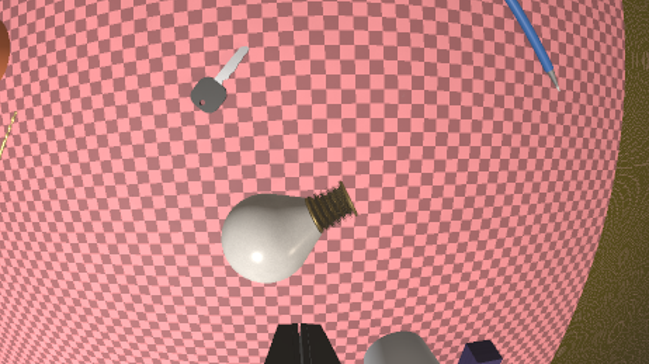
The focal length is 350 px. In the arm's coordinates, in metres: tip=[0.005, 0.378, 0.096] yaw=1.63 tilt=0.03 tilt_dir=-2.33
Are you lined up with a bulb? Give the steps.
Bulb: at (280, 231)
Going straight down, the gripper lands at: (294, 248)
Error right in the picture ≈ -0.008 m
Error up in the picture ≈ 0.011 m
Picture right, in the arm's axes = (cos(yaw), sin(yaw)) = (cos(1.63), sin(1.63)) = (-0.059, 0.998)
Picture up, in the arm's axes = (-sin(yaw), cos(yaw)) = (-0.998, -0.059)
Move = error right × picture right + error up × picture up = -0.008 × (-0.059, 0.998) + 0.011 × (-0.998, -0.059) = (-0.011, -0.009) m
New position = tip + move = (0.005, 0.378) + (-0.011, -0.009) = (-0.006, 0.369) m
Distance to move = √((-0.011)² + (-0.009)²) = 0.014 m
Lined up (within 0.02 m)? 0.014 < 0.02, so yes
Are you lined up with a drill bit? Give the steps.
Drill bit: at (6, 137)
Going straight down, the gripper lands at: (294, 248)
Error right in the picture ≈ -0.245 m
Error up in the picture ≈ 0.063 m
Picture right, in the arm's axes = (cos(yaw), sin(yaw)) = (cos(1.63), sin(1.63)) = (-0.059, 0.998)
Picture up, in the arm's axes = (-sin(yaw), cos(yaw)) = (-0.998, -0.059)
Move = error right × picture right + error up × picture up = -0.245 × (-0.059, 0.998) + 0.063 × (-0.998, -0.059) = (-0.048, -0.248) m
New position = tip + move = (0.005, 0.378) + (-0.048, -0.248) = (-0.043, 0.130) m
Distance to move = √((-0.048)² + (-0.248)²) = 0.253 m
Lined up (within 0.02 m)? 0.253 ≥ 0.02, so no
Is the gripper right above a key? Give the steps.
Key: at (214, 86)
Going straight down, the gripper lands at: (294, 248)
Error right in the picture ≈ -0.054 m
Error up in the picture ≈ 0.090 m
Picture right, in the arm's axes = (cos(yaw), sin(yaw)) = (cos(1.63), sin(1.63)) = (-0.059, 0.998)
Picture up, in the arm's axes = (-sin(yaw), cos(yaw)) = (-0.998, -0.059)
Move = error right × picture right + error up × picture up = -0.054 × (-0.059, 0.998) + 0.090 × (-0.998, -0.059) = (-0.087, -0.059) m
New position = tip + move = (0.005, 0.378) + (-0.087, -0.059) = (-0.082, 0.319) m
Distance to move = √((-0.087)² + (-0.059)²) = 0.105 m
Lined up (within 0.02 m)? 0.105 ≥ 0.02, so no
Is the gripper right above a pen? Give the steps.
Pen: at (512, 4)
Going straight down, the gripper lands at: (294, 248)
Error right in the picture ≈ 0.158 m
Error up in the picture ≈ 0.169 m
Picture right, in the arm's axes = (cos(yaw), sin(yaw)) = (cos(1.63), sin(1.63)) = (-0.059, 0.998)
Picture up, in the arm's axes = (-sin(yaw), cos(yaw)) = (-0.998, -0.059)
Move = error right × picture right + error up × picture up = 0.158 × (-0.059, 0.998) + 0.169 × (-0.998, -0.059) = (-0.178, 0.148) m
New position = tip + move = (0.005, 0.378) + (-0.178, 0.148) = (-0.173, 0.526) m
Distance to move = √((-0.178)² + 0.148²) = 0.231 m
Lined up (within 0.02 m)? 0.231 ≥ 0.02, so no
